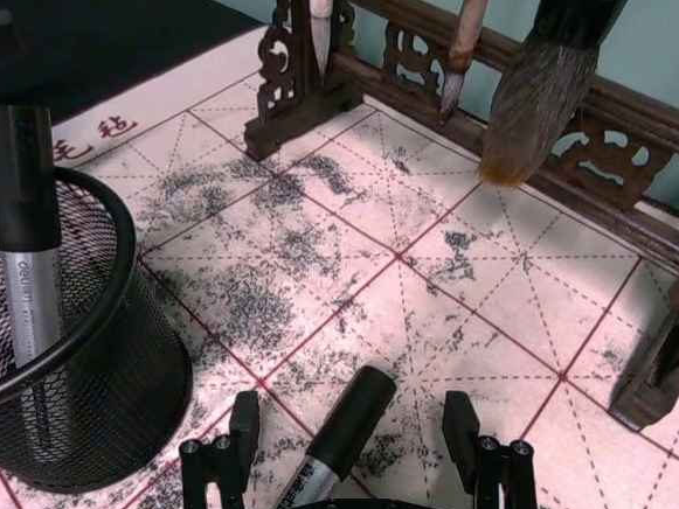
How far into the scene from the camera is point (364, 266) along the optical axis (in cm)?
24.7

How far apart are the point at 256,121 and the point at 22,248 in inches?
6.98

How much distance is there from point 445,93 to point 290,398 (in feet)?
0.51

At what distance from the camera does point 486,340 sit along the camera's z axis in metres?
0.22

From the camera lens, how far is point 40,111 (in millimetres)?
135

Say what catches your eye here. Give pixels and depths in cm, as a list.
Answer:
- pen holder [88,377]: 13.0 cm
- marker [343,433]: 17.9 cm

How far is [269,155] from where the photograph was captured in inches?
11.91

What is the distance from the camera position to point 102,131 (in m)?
0.31

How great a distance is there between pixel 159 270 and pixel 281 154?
11.2 centimetres

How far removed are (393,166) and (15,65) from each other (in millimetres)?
316

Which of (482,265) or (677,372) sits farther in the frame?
(482,265)

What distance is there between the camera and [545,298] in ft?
0.79

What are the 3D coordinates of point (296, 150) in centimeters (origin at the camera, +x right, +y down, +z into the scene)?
(-2.9, -6.9, 30.6)

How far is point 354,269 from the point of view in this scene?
246 millimetres

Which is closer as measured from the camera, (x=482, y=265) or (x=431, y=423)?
(x=431, y=423)

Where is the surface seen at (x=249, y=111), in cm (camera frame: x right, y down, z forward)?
(-6.4, -10.2, 32.8)

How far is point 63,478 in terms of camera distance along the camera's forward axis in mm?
163

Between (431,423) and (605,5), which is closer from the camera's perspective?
(605,5)
